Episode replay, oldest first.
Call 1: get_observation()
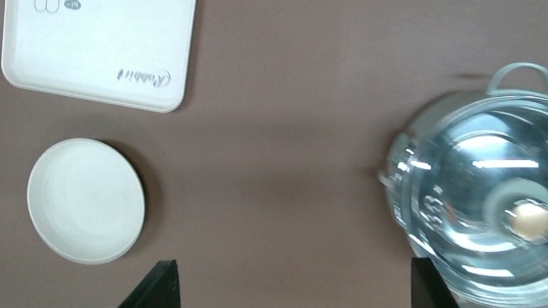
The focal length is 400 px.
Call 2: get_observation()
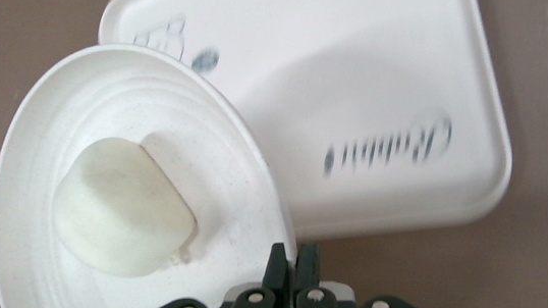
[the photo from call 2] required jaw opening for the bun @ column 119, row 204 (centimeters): 6
